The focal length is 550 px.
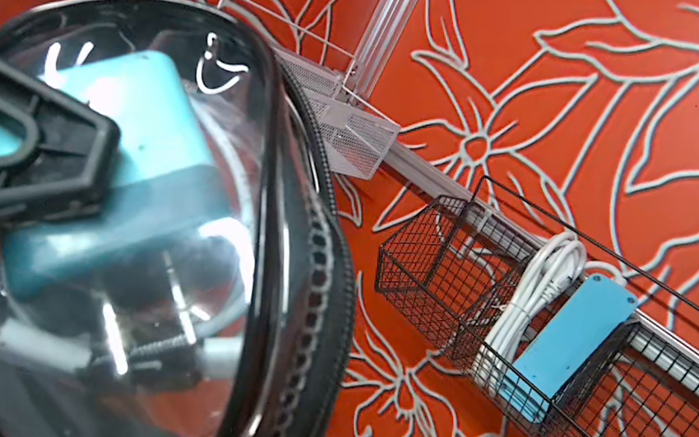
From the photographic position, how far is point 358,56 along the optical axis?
0.846 meters

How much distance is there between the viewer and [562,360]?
546mm

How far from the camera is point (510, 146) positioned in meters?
0.722

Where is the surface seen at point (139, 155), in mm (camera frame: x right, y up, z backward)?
(-47, 13, -119)

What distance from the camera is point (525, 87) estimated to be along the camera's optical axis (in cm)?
71.7

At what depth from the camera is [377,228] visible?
33.11 inches

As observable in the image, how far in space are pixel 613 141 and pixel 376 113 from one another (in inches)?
12.75

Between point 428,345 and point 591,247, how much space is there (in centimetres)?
24.9

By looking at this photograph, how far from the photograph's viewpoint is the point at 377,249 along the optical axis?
0.844m

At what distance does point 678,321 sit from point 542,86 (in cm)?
29.2

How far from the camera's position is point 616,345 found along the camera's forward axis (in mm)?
562

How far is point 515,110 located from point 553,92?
5.0cm

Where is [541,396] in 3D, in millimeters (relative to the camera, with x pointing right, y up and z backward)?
(166, -145, -494)

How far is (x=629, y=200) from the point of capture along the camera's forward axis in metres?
0.629

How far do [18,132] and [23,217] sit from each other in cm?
2.1

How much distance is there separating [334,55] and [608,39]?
366 mm

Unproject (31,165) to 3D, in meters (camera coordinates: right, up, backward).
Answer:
(-0.069, 0.011, -0.115)

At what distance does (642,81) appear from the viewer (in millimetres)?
631
